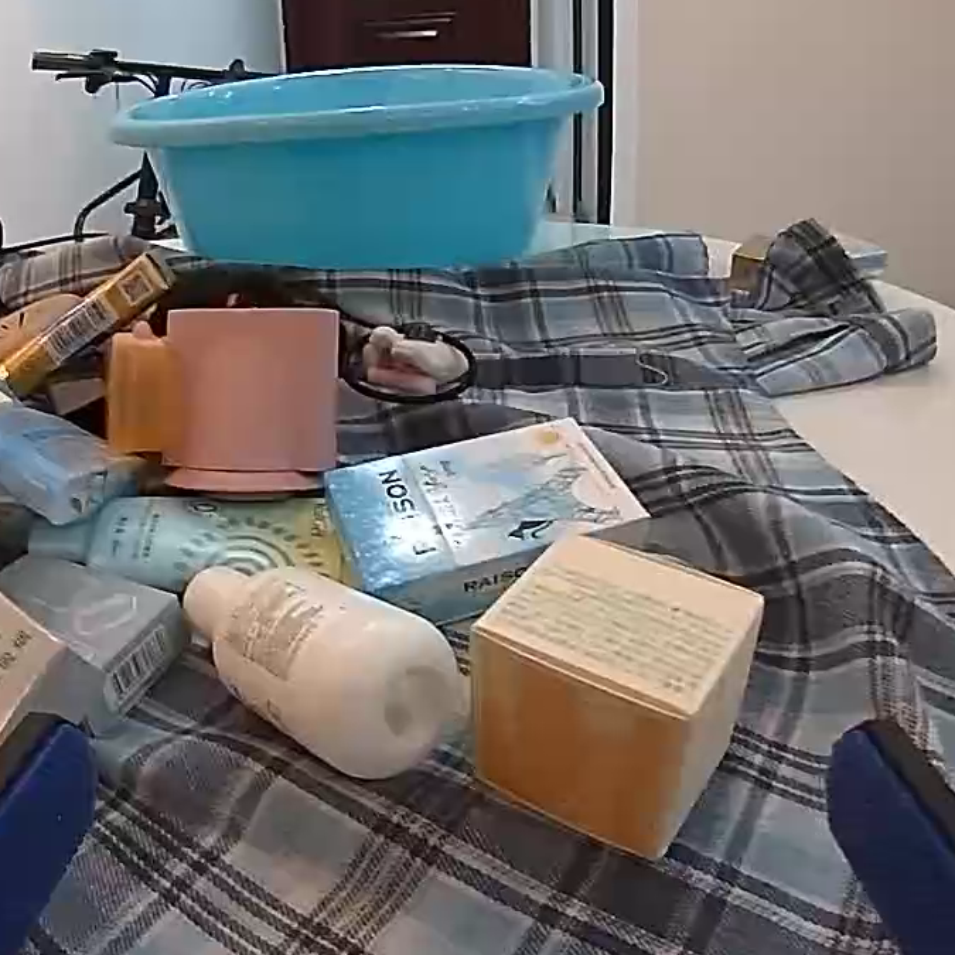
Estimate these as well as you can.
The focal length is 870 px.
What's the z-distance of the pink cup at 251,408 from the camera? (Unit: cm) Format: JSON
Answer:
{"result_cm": 28}
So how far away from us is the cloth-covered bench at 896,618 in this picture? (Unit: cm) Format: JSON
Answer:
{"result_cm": 21}
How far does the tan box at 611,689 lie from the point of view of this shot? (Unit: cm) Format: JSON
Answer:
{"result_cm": 16}
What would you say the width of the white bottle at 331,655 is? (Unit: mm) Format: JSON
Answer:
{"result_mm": 37}
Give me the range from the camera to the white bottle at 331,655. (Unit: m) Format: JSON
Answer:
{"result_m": 0.18}
